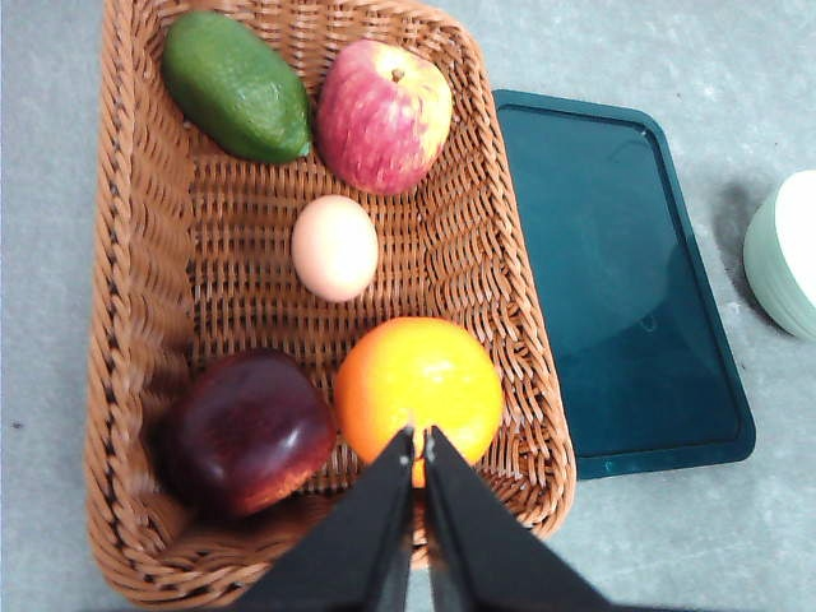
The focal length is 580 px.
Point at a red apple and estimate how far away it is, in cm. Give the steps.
Position in the image: (386, 102)
Endpoints: (351, 184), (410, 54)
Size in pixels = √((410 - 351)² + (184 - 54)²) = 143 px
Actual size ≈ 7.5 cm
Depth = focal length × actual size / size in pixels = 580 × 7.5 / 143 = 30.4 cm
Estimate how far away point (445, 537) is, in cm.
8.7
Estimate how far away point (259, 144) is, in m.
0.30
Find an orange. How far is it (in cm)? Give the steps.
Position in the image: (417, 372)
Endpoints: (344, 360), (493, 434)
Size in pixels = √((493 - 344)² + (434 - 360)²) = 166 px
Actual size ≈ 7.5 cm
Depth = focal length × actual size / size in pixels = 580 × 7.5 / 166 = 26.2 cm
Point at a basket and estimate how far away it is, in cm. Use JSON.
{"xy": [196, 286], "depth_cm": 28.9}
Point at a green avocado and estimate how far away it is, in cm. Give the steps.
Position in the image: (231, 83)
Endpoints: (203, 129), (273, 51)
Size in pixels = √((273 - 203)² + (129 - 51)²) = 105 px
Actual size ≈ 5.3 cm
Depth = focal length × actual size / size in pixels = 580 × 5.3 / 105 = 29.3 cm
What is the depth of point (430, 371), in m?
0.25
